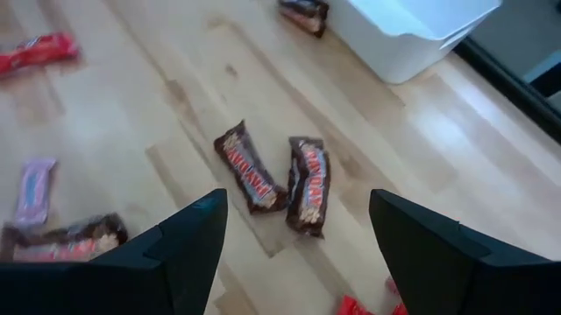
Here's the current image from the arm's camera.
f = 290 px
(1) What is the camera-relative position of the brown PayDay bar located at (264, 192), in mm, with the axes x right, y down, z forward?
Solution: (-14, 30, 250)
